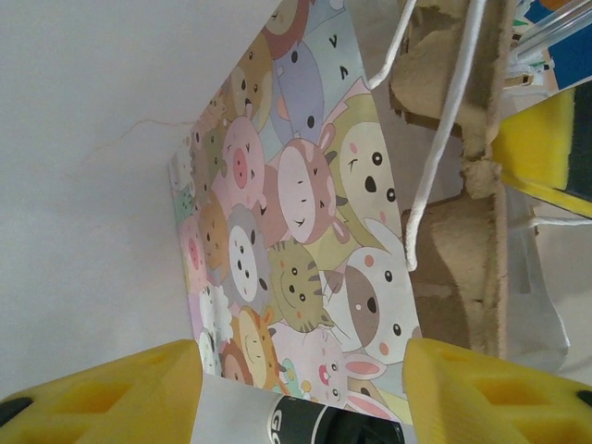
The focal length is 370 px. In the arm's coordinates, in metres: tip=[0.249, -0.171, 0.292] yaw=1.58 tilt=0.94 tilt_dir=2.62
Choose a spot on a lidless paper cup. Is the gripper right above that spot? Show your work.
Lidless paper cup: pixel (277, 421)
Where the gripper would land: (120, 348)
Offset right in the image: about 0.141 m
Offset up in the image: about -0.066 m
Image right, in the arm's axes = (cos(yaw), sin(yaw)) = (cos(1.58), sin(1.58)) = (-0.009, 1.000)
Image up, in the arm's axes = (-sin(yaw), cos(yaw)) = (-1.000, -0.009)
Move = offset right * image right + offset up * image up = 0.141 * (-0.009, 1.000) + (-0.066) * (-1.000, -0.009) = (0.065, 0.142) m
New position = tip + move = (0.249, -0.171) + (0.065, 0.142) = (0.314, -0.029) m
Length of the move = sqrt(0.065^2 + 0.142^2) = 0.156 m
Lined up (within 0.02 m)? 0.156 >= 0.02, so no
